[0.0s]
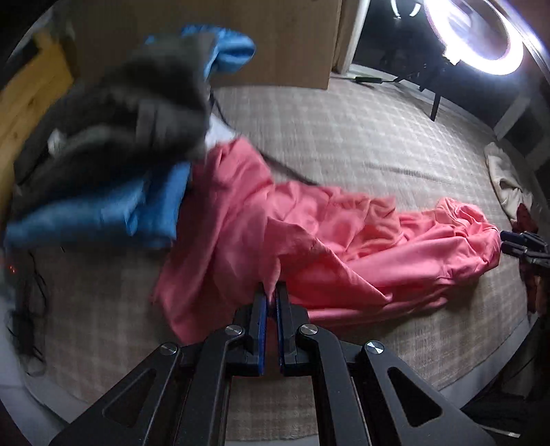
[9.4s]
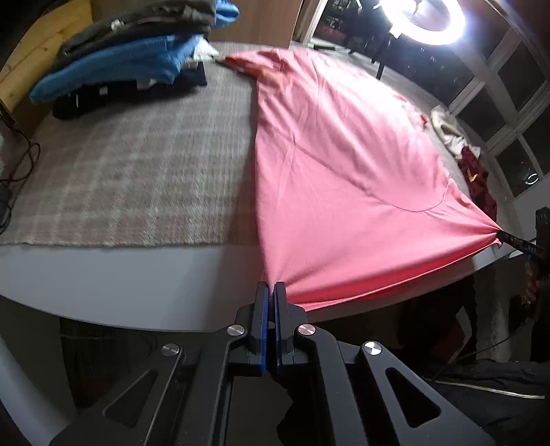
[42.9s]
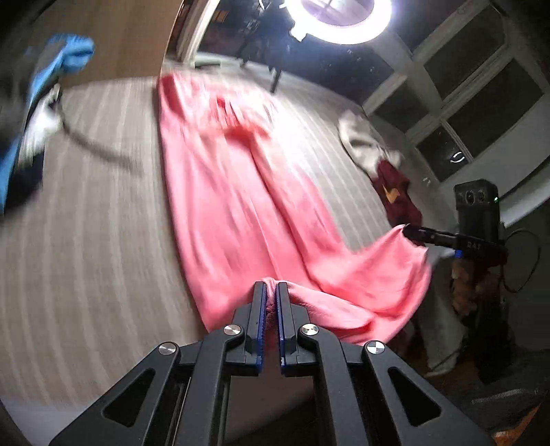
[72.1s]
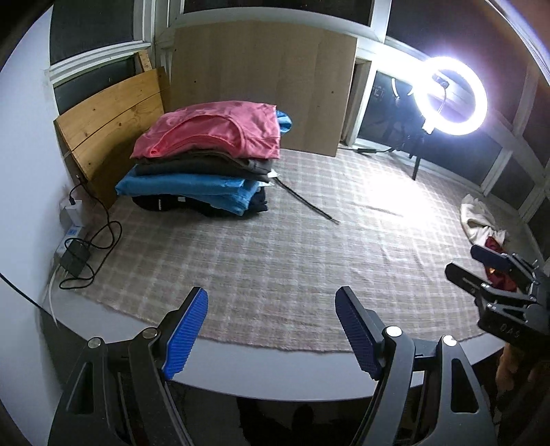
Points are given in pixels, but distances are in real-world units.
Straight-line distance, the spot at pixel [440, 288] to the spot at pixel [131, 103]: 83.7 cm.
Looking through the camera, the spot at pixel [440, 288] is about 33.8 cm away.
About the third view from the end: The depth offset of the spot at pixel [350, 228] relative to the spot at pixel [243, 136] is -4.7 cm.
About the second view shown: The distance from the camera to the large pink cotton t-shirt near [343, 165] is 22.9 cm.
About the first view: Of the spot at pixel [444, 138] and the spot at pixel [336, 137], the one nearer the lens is the spot at pixel [336, 137].
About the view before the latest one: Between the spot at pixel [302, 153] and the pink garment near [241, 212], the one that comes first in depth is the pink garment near [241, 212].
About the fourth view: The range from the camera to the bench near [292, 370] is 23.9 cm.
